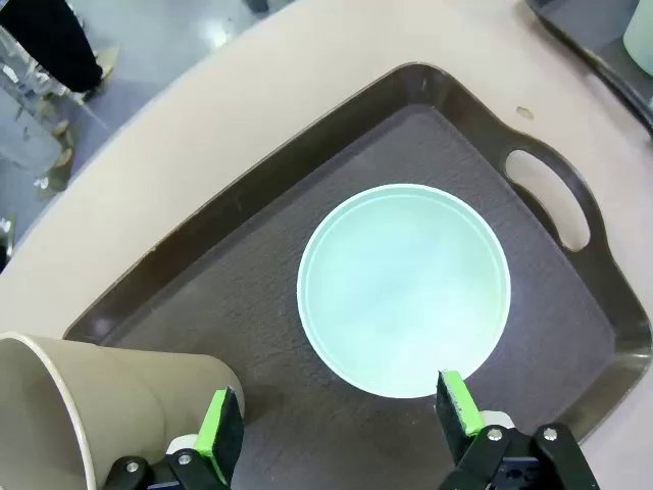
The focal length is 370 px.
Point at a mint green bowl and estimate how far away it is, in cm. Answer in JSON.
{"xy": [404, 278], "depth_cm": 22.1}
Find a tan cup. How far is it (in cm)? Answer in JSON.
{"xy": [83, 405], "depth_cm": 9.5}
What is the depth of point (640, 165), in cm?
23.1
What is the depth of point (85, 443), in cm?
8.8
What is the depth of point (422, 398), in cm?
22.6
